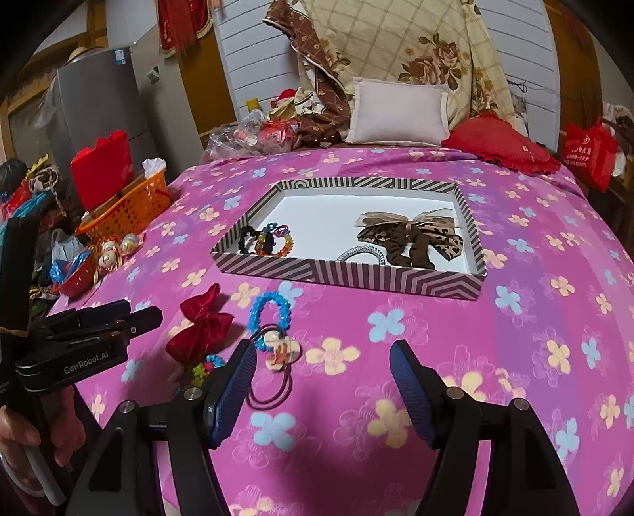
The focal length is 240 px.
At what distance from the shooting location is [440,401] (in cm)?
7.0

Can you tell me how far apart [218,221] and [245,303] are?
260mm

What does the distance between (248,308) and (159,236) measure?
383 mm

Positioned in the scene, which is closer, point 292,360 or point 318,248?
point 292,360

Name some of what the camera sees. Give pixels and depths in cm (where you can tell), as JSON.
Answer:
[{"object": "charm", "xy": [277, 353], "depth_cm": 20.9}, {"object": "striped tray", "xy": [349, 274], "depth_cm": 24.9}, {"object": "leopard bow scrunchie", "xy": [412, 234], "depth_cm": 27.8}, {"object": "red cushion", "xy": [499, 147], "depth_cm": 49.7}, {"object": "red bow", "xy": [200, 334], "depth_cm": 22.6}, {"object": "silver hair tie", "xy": [360, 251]}]

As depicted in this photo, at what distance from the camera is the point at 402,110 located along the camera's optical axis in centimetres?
74.8

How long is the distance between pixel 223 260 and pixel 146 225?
1.573 ft

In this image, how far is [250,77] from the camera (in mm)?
948

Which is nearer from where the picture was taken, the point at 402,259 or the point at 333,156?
the point at 402,259

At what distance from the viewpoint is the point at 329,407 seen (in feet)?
0.58

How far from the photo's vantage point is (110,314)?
172mm

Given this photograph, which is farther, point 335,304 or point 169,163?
point 169,163

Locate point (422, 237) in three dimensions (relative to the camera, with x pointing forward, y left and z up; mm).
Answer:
(271, -124, 54)

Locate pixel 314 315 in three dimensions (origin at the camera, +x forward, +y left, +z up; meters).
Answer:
(0.248, 0.005, -0.034)

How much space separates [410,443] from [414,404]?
0.10 meters

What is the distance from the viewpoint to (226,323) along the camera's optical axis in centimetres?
22.7

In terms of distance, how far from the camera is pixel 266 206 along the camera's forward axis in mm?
418

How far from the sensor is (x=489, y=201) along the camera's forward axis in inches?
14.14
